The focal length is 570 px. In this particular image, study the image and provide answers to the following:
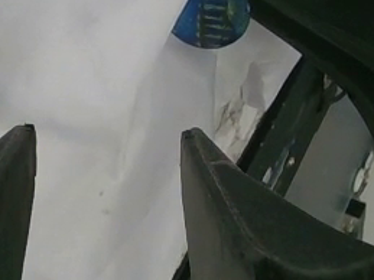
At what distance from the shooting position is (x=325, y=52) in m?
0.276

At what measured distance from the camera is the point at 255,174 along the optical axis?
51.2cm

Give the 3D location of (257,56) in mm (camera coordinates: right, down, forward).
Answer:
(46, -55, 372)

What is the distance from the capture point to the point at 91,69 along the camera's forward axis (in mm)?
223

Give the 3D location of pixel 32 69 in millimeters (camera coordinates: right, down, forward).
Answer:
(-55, -25, 196)

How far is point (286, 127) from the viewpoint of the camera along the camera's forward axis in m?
0.548

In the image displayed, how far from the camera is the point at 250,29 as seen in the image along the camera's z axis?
345mm

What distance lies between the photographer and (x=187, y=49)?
0.306 metres

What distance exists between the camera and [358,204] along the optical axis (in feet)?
3.316

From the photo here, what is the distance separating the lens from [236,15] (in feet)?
0.890

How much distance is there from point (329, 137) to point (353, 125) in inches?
5.09

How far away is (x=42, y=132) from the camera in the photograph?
21.6 cm

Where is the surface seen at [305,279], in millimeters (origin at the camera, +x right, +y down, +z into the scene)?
(9, 11, 46)

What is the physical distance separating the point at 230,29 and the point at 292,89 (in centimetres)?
26.5

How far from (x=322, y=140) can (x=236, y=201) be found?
61.2 centimetres
